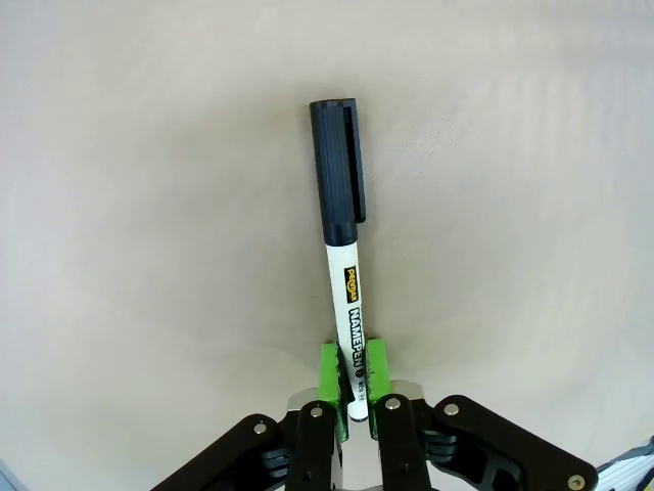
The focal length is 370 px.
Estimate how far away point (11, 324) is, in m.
0.165
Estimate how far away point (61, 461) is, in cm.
20.9
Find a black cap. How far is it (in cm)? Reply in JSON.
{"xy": [334, 123], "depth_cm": 11.1}
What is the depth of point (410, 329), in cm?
15.4
